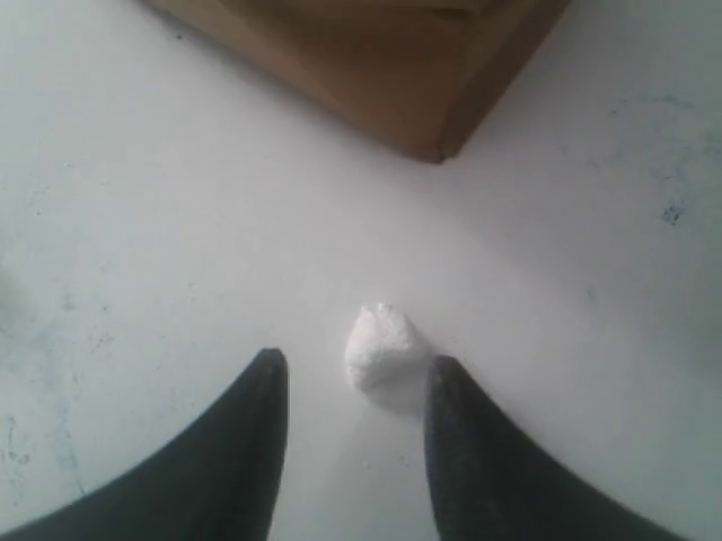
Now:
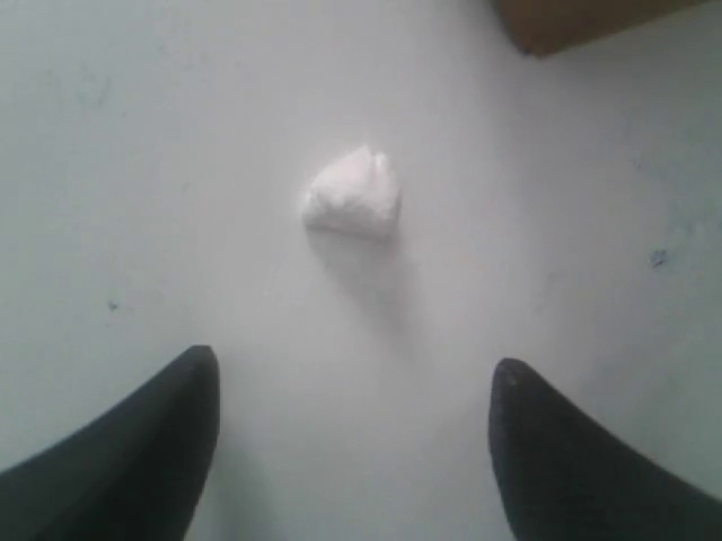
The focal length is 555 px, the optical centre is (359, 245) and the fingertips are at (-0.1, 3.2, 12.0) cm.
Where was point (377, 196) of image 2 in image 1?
[391, 337]
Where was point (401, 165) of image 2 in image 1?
[401, 299]
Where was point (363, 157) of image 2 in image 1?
[366, 315]
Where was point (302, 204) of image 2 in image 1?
[348, 377]
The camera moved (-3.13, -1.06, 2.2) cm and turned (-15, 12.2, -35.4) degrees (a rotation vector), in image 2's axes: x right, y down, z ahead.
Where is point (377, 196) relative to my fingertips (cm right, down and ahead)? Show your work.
Match in image 1: (391, 337)
Lens distortion: small
With the camera's turn undone = (391, 337) rotated by (15, -12.2, 35.4) degrees = (263, 165)
Parallax in x = 263 - 377 = -114 px
Pixels from centre = 263 - 359 = -96 px
Depth = (focal length * move right - pixels from centre * move ahead) / parallax = (555 * (-3.13) - (-96) * 2.2) / (-114) = (-1737.15 - (-211.2)) / (-114) = -1525.95 / (-114) = 13.4 cm
Right of the camera = (x - centre x) * depth / focal length = (377 - 359) * 13.4 / 555 = 0.4 cm
Down from the camera = (y - centre y) * depth / focal length = (196 - 245) * 13.4 / 555 = -1.2 cm
Offset = (right, down, depth) - fingertips = (0.4, -1.2, 13.4) - (-0.1, 3.2, 12.0) = (0.5, -4.4, 1.4) cm
Between the fingers? no
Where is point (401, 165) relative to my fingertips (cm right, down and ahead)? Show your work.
Match in image 1: (401, 299)
Lens distortion: small
With the camera's turn undone = (401, 299) rotated by (15, -12.2, 35.4) degrees = (294, 140)
Parallax in x = 294 - 401 = -107 px
Pixels from centre = 294 - 359 = -65 px
Depth = (focal length * move right - pixels from centre * move ahead) / parallax = (555 * (-3.13) - (-65) * 2.2) / (-107) = (-1737.15 - (-143)) / (-107) = -1594.15 / (-107) = 14.9 cm
Right of the camera = (x - centre x) * depth / focal length = (401 - 359) * 14.9 / 555 = 1.1 cm
Down from the camera = (y - centre y) * depth / focal length = (165 - 245) * 14.9 / 555 = -2.1 cm
Offset = (right, down, depth) - fingertips = (1.1, -2.1, 14.9) - (-0.1, 3.2, 12.0) = (1.2, -5.3, 2.9) cm
Between the fingers? no
